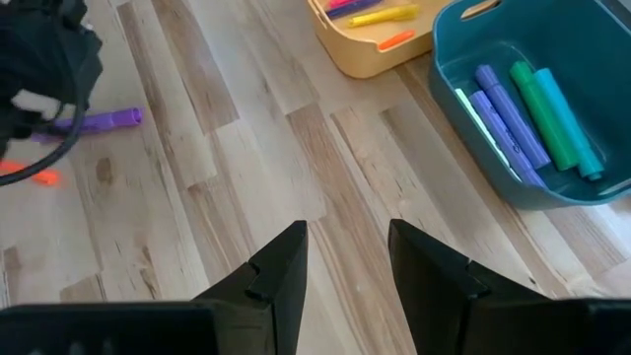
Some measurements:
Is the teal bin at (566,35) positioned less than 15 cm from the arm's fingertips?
nope

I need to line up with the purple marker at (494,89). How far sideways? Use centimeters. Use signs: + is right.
16.7

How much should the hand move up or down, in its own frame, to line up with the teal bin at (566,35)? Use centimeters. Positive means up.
7.7

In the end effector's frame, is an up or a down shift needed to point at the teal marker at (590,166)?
down

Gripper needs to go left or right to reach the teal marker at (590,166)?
right

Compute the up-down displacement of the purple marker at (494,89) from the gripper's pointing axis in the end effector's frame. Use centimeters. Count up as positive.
2.6

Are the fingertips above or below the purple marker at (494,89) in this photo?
below

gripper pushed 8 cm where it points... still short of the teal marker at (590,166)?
yep

